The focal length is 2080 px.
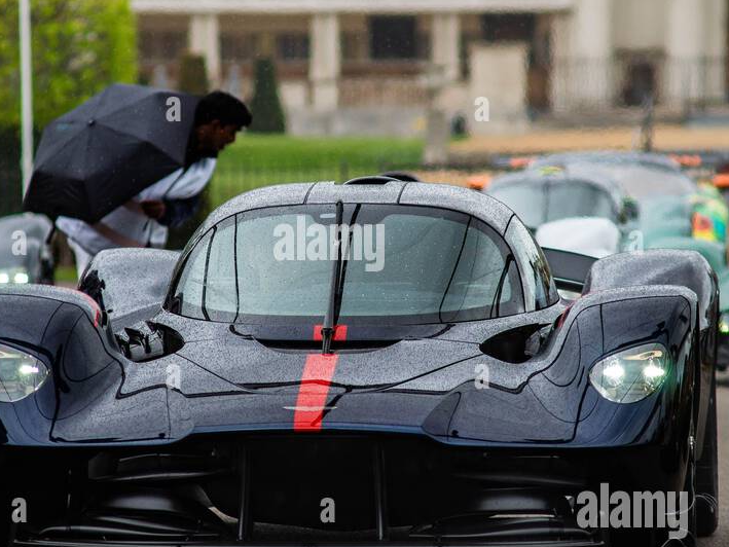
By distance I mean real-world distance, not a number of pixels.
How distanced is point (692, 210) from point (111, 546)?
37.7ft

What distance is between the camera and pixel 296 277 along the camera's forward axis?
7247 mm

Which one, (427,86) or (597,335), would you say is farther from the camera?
(427,86)

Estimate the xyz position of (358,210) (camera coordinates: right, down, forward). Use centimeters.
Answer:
(-2, -23, 744)

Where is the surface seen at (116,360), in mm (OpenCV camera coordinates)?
(-811, 284, 6801)

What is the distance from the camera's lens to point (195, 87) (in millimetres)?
56915

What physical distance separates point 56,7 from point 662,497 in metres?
28.0

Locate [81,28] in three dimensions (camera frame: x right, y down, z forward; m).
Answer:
(-4.49, -3.90, 33.06)

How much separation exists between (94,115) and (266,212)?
3.24 metres

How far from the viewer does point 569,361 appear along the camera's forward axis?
654 centimetres

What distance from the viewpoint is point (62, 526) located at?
20.7 ft

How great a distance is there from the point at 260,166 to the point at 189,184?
25995 millimetres

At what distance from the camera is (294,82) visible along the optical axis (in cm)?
6828

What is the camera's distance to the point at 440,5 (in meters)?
68.9

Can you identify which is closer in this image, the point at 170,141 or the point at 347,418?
the point at 347,418

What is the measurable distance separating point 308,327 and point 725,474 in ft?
11.0

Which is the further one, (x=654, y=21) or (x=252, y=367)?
(x=654, y=21)

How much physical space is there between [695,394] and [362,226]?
4.43ft

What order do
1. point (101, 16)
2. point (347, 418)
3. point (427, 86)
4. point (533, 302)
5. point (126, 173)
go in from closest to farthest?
1. point (347, 418)
2. point (533, 302)
3. point (126, 173)
4. point (101, 16)
5. point (427, 86)

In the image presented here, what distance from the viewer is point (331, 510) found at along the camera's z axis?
6.28 metres

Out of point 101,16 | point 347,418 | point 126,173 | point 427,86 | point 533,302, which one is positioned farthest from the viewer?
point 427,86

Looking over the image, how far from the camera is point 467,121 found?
56282 millimetres

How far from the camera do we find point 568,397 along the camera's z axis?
6383 millimetres
